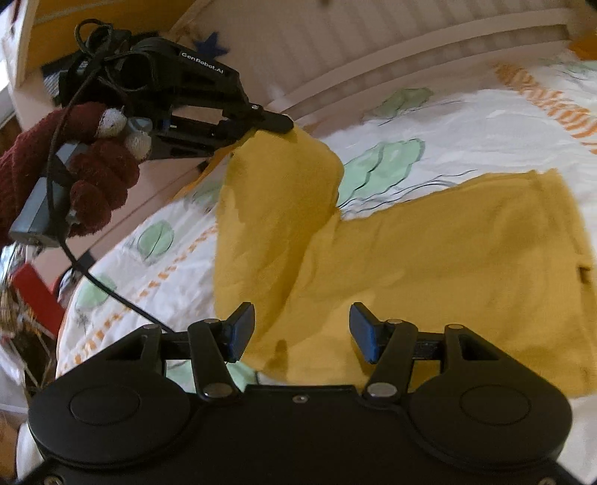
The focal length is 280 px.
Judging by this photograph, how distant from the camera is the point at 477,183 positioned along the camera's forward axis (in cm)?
25.0

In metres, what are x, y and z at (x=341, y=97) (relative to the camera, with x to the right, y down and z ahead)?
(0.180, -0.673, 1.140)

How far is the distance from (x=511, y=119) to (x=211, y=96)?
19.29 inches

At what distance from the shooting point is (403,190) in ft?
1.178

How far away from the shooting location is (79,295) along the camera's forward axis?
595mm

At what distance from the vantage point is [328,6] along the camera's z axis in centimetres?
88.4

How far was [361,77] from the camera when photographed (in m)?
1.042

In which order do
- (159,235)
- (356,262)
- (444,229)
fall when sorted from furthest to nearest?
(159,235), (356,262), (444,229)

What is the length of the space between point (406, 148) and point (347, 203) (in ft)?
0.620

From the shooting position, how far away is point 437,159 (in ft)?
1.225

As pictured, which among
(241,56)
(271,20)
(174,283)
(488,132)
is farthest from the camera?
(241,56)

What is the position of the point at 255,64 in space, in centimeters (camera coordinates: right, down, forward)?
(-24.1, -92.8, 120.3)

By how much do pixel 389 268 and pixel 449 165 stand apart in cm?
21.4

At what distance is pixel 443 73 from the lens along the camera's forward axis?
2.711 ft

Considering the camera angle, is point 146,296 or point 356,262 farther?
point 146,296

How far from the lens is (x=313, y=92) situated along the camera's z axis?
115.9 cm

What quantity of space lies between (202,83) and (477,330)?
237 mm

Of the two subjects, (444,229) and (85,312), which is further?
(85,312)

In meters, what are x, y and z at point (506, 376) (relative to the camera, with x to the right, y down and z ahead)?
(0.052, 0.034, 0.051)

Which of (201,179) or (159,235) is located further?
(201,179)

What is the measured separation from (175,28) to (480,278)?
5.664 feet

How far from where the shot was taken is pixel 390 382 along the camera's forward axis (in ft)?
0.195

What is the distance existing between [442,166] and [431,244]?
18.8 centimetres
